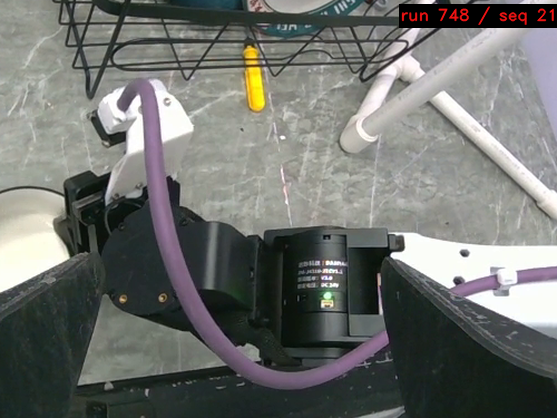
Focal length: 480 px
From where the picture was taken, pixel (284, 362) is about 27.7 cm away.
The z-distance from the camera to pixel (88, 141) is 47.1 cm.
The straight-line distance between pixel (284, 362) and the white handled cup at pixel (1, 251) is 27.0 cm.
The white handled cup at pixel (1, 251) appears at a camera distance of 39.5 cm.
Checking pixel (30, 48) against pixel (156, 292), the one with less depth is pixel (156, 292).
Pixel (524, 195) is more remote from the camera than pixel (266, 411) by 32.4 cm.
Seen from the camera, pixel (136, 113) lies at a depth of 28.1 cm.
